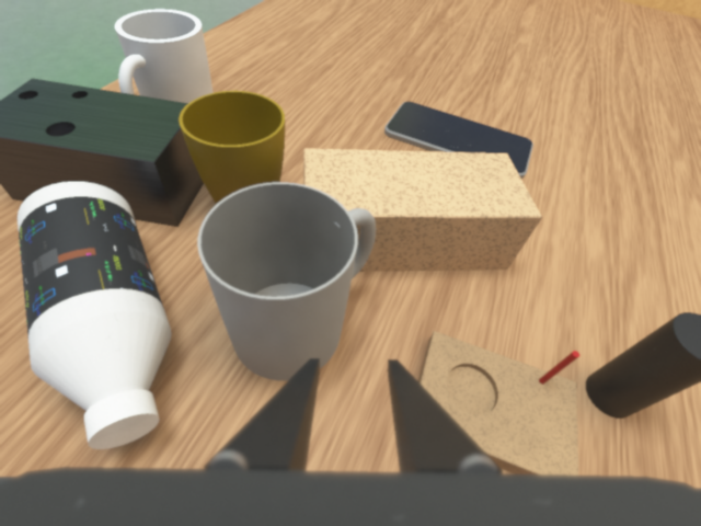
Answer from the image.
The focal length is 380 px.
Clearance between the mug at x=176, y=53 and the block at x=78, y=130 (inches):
0.5
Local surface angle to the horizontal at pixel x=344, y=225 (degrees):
90
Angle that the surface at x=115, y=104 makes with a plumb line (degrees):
90
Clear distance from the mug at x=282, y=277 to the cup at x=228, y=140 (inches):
2.2
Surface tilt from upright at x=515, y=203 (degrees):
90
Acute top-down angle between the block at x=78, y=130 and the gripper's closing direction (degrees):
7
